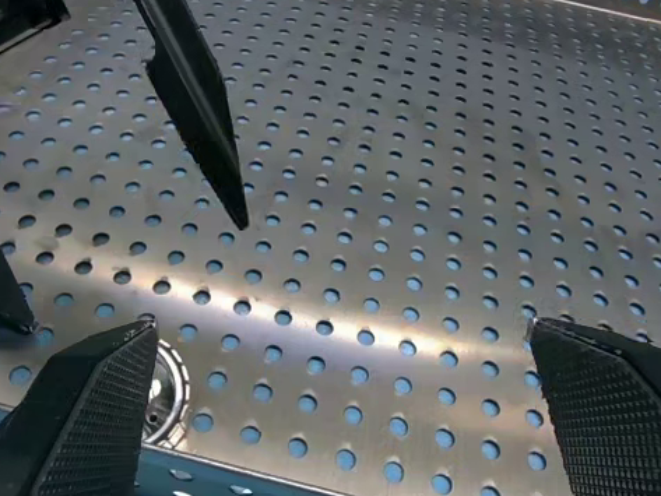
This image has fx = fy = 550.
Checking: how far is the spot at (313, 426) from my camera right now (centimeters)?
18.4cm.

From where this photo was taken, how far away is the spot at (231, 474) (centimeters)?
14.6cm.

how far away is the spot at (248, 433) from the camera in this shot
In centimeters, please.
17.9cm.

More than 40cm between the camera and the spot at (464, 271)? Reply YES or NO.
NO.

